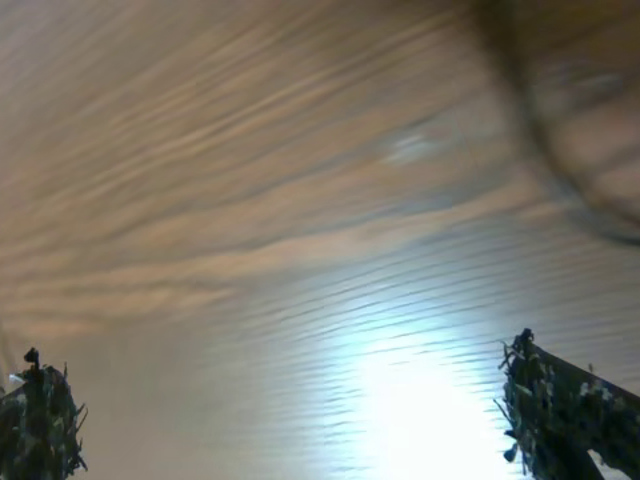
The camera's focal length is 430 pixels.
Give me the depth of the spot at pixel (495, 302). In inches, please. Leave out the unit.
7.7
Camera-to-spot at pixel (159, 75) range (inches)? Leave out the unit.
8.7
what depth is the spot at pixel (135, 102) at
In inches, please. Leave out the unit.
9.0
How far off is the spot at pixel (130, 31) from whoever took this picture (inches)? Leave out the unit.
8.6
